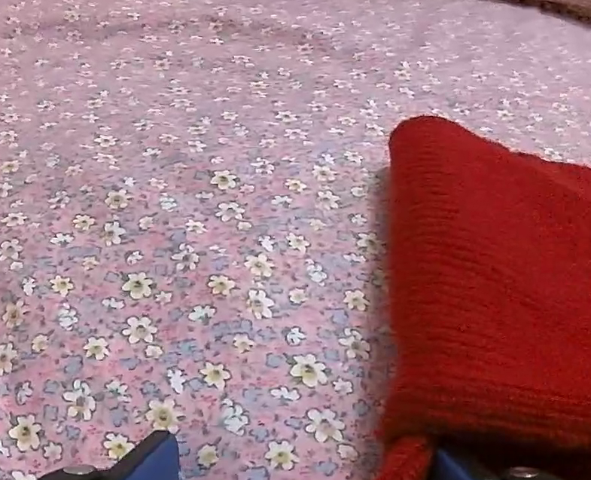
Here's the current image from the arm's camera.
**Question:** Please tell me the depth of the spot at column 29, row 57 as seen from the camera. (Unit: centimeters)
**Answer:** 35.1

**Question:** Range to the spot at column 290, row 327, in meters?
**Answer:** 0.191

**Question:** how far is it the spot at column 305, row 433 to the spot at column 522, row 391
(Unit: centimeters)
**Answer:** 6.7

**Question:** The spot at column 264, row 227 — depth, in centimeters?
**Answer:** 22.8

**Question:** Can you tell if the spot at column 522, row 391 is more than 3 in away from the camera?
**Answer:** Yes

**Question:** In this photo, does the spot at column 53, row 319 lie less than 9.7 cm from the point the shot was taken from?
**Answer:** No

